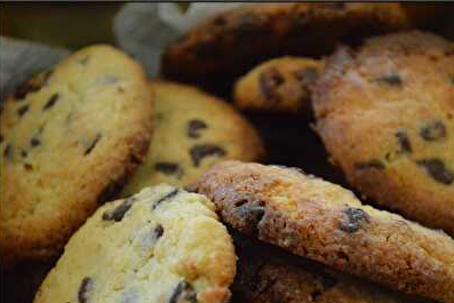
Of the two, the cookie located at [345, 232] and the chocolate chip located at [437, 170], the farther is the chocolate chip.
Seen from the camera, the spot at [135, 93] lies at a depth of 30.5 cm.
